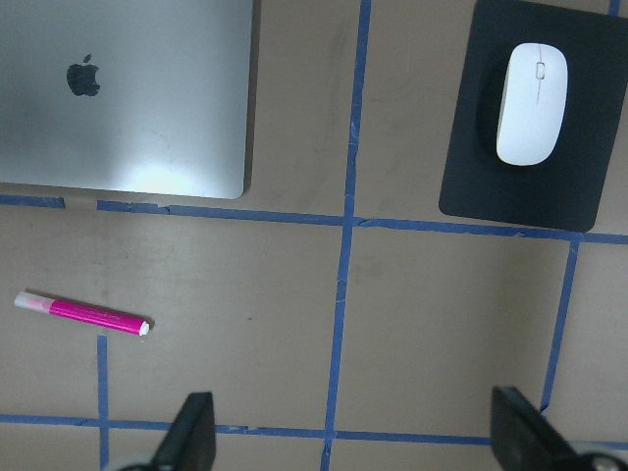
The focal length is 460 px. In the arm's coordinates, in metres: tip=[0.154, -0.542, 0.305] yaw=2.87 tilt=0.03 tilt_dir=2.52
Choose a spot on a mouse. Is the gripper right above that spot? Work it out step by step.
Mouse: pixel (535, 83)
Going straight down, the gripper lands at: (320, 255)
Error right in the picture ≈ 0.201 m
Error up in the picture ≈ 0.160 m
Picture right, in the arm's axes = (cos(yaw), sin(yaw)) = (cos(2.87), sin(2.87)) = (-0.963, 0.268)
Picture up, in the arm's axes = (-sin(yaw), cos(yaw)) = (-0.268, -0.963)
Move = error right * picture right + error up * picture up = 0.201 * (-0.963, 0.268) + 0.160 * (-0.268, -0.963) = (-0.236, -0.100) m
New position = tip + move = (0.154, -0.542) + (-0.236, -0.100) = (-0.082, -0.642) m
Length of the move = sqrt((-0.236)^2 + (-0.100)^2) = 0.256 m
Lined up (within 0.02 m)? 0.256 >= 0.02, so no
